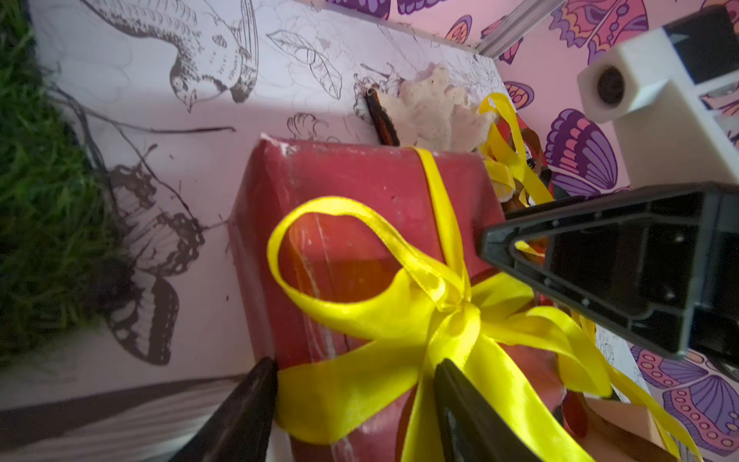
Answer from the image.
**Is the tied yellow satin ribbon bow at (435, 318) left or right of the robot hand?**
right

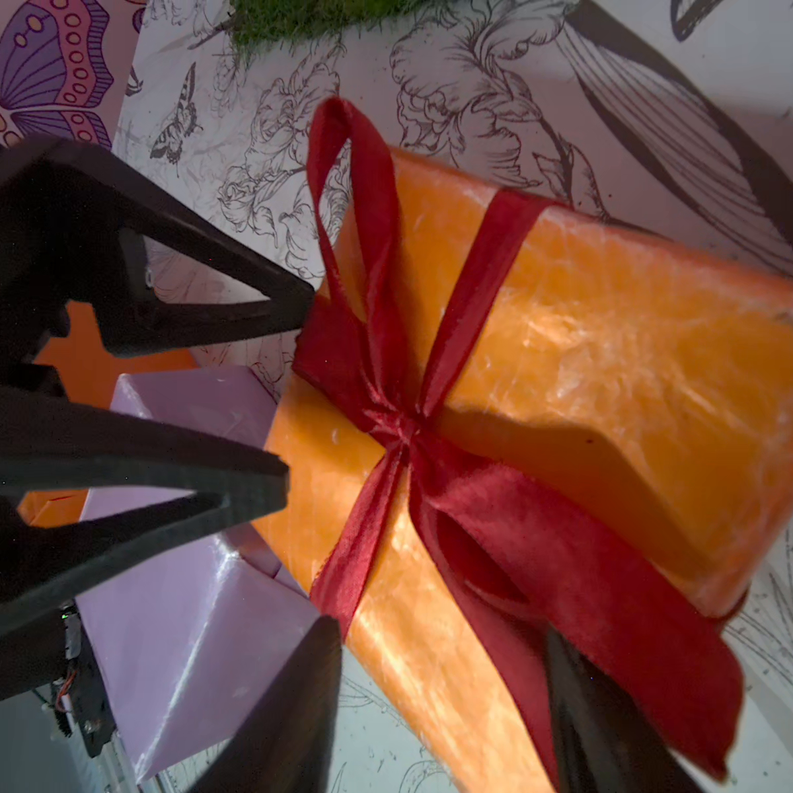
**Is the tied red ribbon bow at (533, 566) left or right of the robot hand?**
right

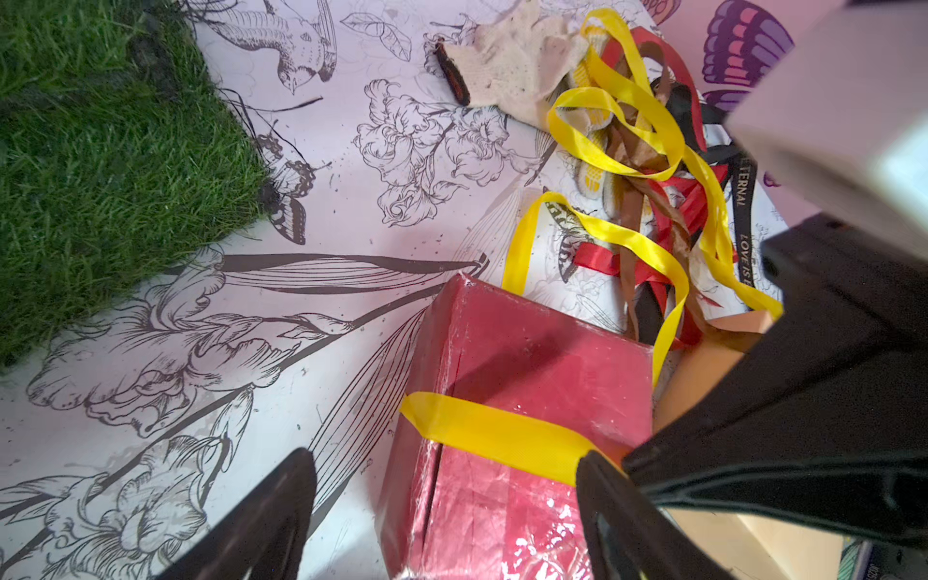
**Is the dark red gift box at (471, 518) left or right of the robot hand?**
right

